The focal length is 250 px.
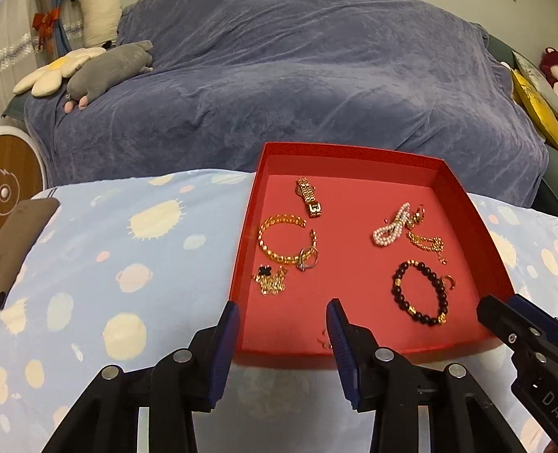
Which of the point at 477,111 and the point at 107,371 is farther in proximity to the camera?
the point at 477,111

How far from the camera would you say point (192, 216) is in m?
0.271

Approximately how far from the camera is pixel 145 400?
0.191 feet

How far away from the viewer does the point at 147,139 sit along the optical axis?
69.8cm

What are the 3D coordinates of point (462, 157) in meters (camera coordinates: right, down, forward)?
(0.602, -0.242, 0.650)

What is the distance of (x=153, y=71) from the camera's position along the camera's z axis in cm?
85.0

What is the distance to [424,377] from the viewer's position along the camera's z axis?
0.203 ft

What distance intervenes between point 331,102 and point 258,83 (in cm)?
21.6

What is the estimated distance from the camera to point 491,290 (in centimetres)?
17.3

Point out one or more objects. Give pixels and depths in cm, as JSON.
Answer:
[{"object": "red tray", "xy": [485, 232], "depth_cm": 19.2}]

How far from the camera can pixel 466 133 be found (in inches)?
24.28

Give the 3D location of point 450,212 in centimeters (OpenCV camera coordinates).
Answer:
(21.3, -2.1, 26.0)

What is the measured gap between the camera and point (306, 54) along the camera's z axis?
82.3 cm

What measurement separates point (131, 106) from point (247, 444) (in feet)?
2.918

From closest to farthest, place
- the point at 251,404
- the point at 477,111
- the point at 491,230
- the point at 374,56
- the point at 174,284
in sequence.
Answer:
the point at 251,404
the point at 174,284
the point at 491,230
the point at 477,111
the point at 374,56

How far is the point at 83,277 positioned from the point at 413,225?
1.232 ft

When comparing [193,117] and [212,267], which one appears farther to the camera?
[193,117]

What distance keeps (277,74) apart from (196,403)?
2.713ft
